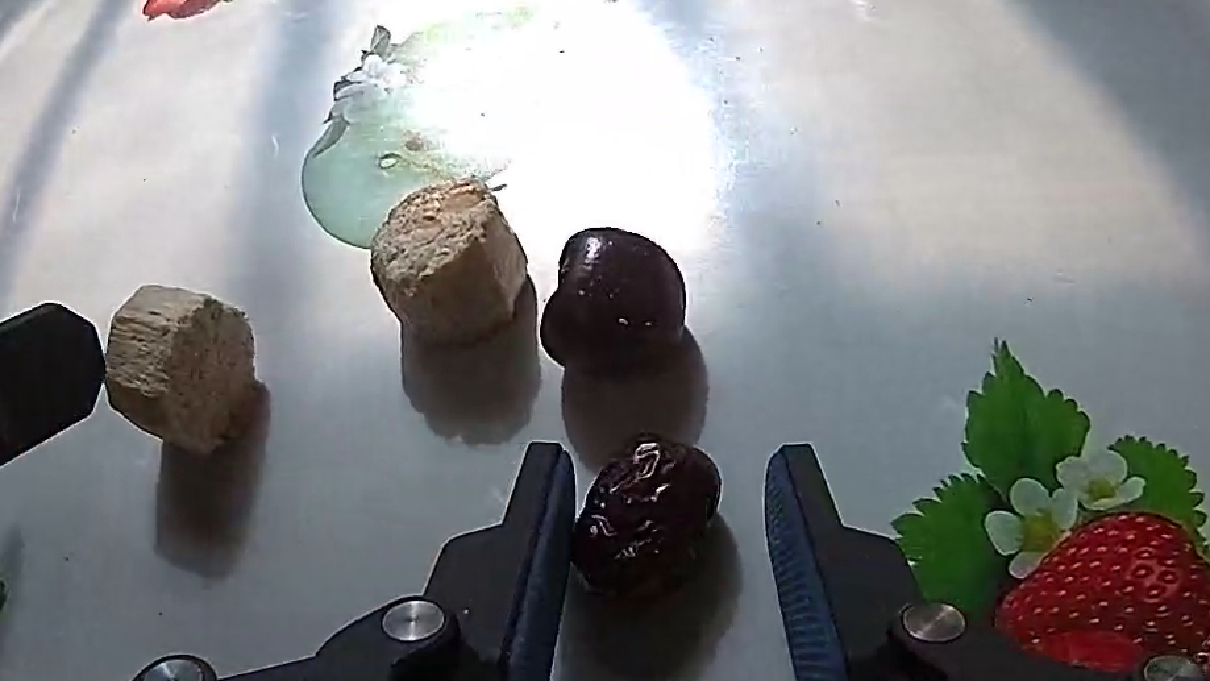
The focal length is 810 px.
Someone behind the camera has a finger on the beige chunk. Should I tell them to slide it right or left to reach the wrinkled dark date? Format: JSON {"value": "right"}
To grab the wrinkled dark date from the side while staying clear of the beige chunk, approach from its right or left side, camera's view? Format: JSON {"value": "right"}
